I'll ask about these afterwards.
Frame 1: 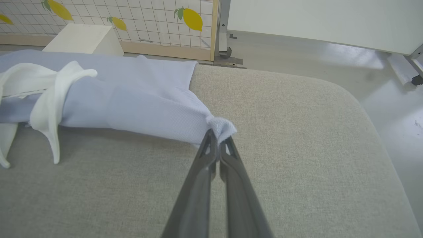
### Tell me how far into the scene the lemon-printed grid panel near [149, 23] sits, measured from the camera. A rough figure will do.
Roughly 713mm

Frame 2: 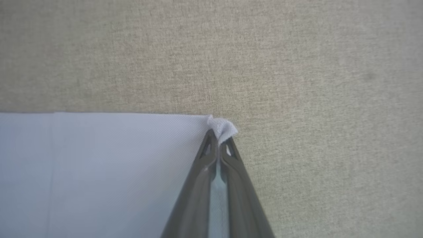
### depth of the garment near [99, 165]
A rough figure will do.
Roughly 104mm

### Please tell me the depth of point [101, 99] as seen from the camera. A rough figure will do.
Roughly 110mm

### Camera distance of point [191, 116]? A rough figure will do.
Roughly 112mm

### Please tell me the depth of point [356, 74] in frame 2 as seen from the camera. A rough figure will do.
Roughly 127mm

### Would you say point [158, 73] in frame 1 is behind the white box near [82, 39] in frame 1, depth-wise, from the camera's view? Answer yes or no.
No

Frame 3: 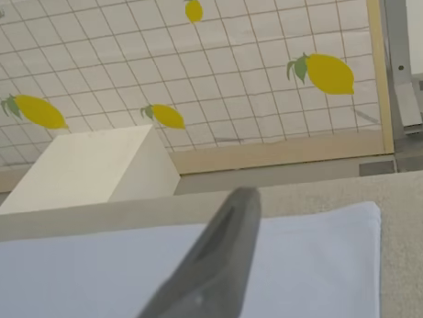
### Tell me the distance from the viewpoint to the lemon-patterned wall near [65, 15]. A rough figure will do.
Roughly 864mm

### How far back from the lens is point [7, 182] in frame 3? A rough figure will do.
Roughly 1201mm

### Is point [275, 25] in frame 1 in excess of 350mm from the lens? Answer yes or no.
Yes

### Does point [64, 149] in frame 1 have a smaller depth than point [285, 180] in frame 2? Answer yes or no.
No

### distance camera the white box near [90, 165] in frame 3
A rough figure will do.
Roughly 936mm

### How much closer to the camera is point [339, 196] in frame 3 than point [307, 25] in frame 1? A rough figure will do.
491mm

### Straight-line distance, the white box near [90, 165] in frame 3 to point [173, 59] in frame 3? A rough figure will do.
Roughly 256mm

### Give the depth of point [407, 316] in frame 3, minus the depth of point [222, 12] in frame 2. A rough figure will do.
122mm

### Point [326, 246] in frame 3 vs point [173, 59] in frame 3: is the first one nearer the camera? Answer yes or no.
Yes

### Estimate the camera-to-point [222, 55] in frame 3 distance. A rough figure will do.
Roughly 835mm

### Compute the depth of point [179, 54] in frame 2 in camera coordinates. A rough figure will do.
Roughly 115mm

